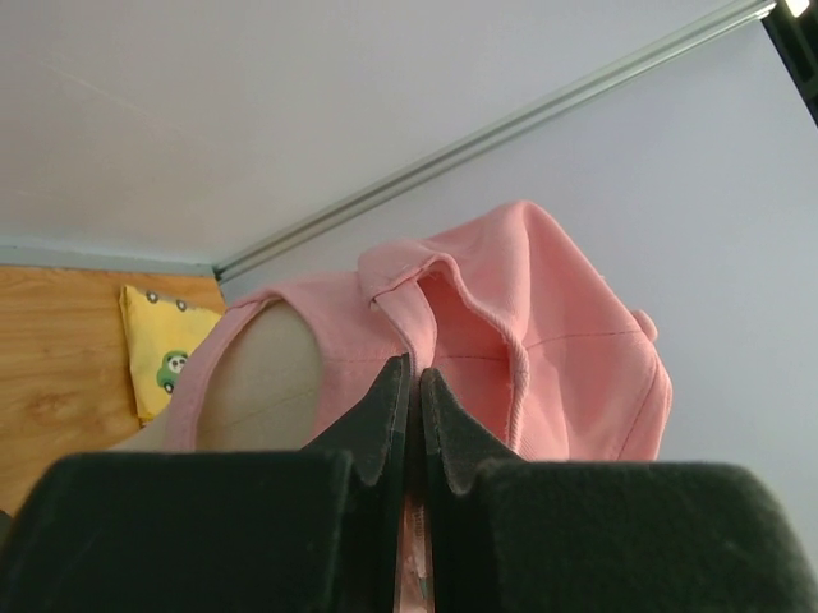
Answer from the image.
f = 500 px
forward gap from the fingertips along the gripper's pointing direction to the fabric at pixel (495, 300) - 0.033 metres
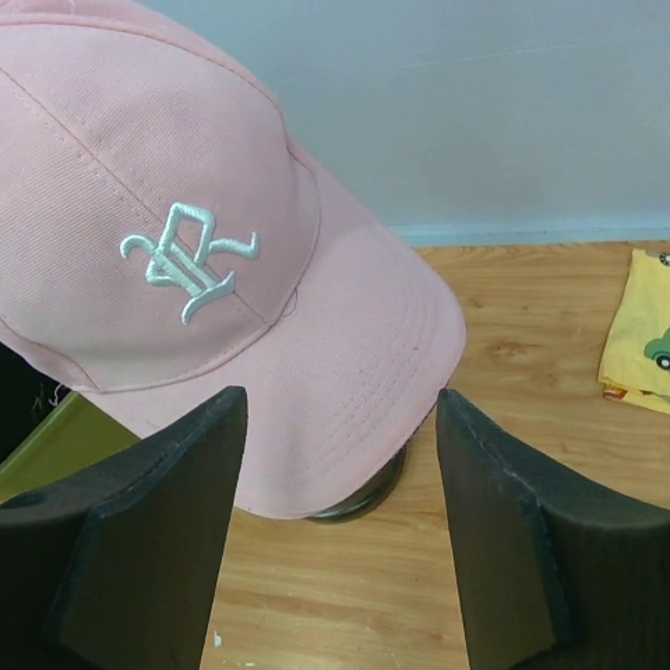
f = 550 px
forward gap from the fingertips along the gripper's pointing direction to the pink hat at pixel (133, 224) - 0.069 metres
